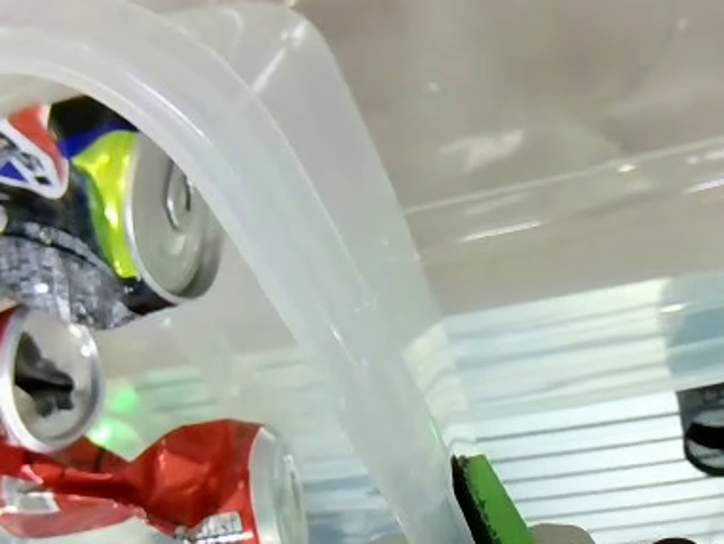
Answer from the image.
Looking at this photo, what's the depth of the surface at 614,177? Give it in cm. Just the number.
29.4

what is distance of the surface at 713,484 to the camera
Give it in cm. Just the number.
57.0

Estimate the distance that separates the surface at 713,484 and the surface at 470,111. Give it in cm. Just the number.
47.9

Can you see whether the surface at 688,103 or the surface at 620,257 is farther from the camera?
surface at 620,257

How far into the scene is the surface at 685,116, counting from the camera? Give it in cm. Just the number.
27.0

